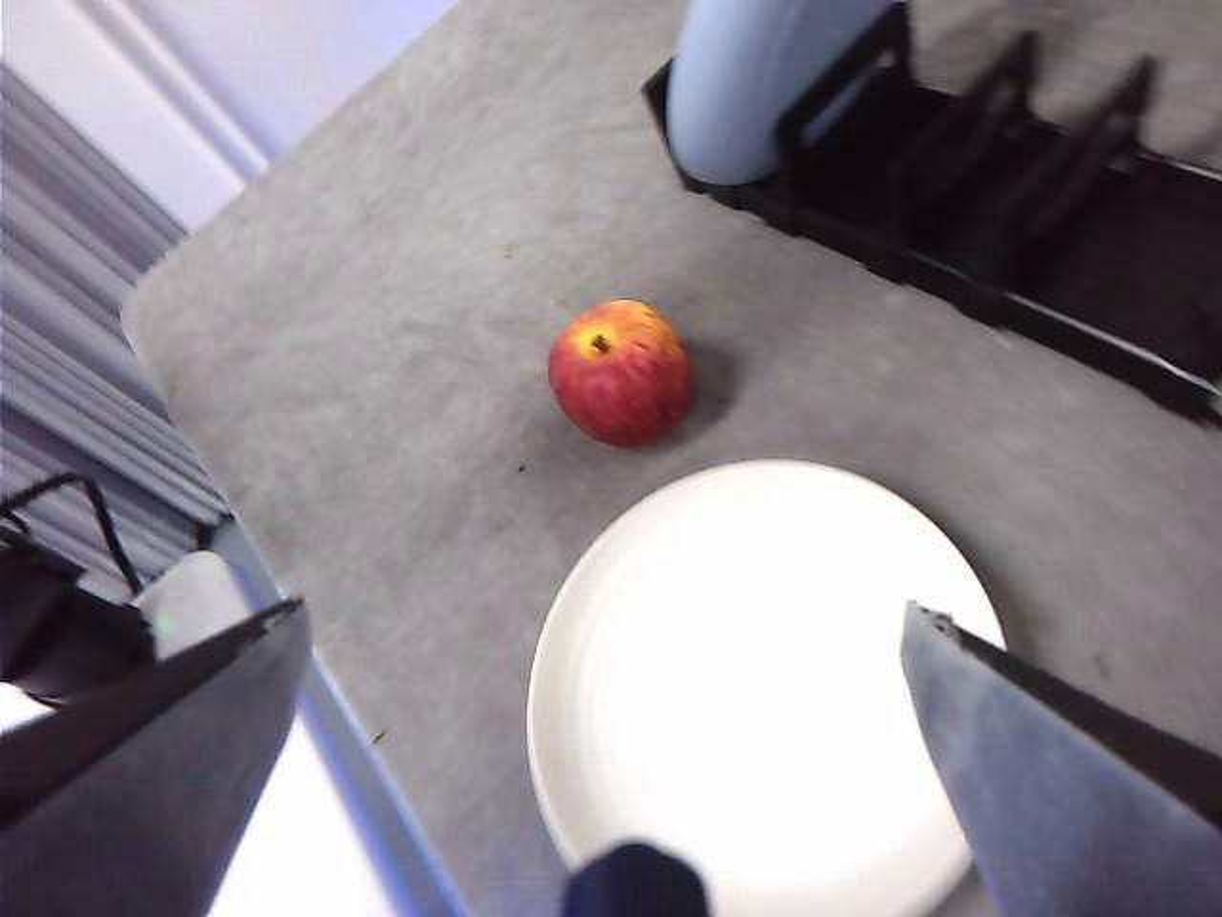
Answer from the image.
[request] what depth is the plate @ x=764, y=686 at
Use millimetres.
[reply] 375 millimetres
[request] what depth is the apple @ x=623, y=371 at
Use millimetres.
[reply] 423 millimetres
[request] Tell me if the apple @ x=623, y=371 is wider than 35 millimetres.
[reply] yes
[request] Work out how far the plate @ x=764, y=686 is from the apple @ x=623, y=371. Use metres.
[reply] 0.162 metres
